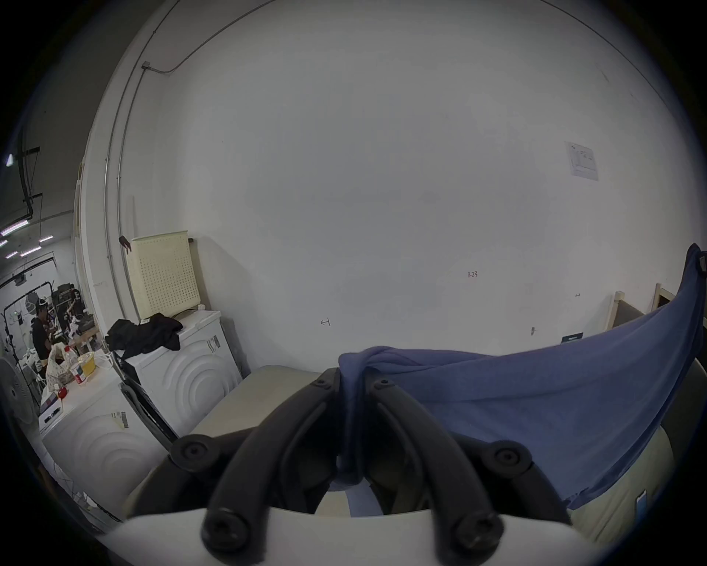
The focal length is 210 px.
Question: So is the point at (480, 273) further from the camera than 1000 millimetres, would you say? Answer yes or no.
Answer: no

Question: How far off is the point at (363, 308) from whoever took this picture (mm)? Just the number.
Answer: 875

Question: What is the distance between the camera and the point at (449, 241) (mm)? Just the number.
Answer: 718

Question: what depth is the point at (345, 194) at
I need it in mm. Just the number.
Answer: 765

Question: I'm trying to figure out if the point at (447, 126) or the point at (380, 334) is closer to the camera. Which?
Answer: point at (447, 126)

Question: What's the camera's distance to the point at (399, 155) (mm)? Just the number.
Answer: 674

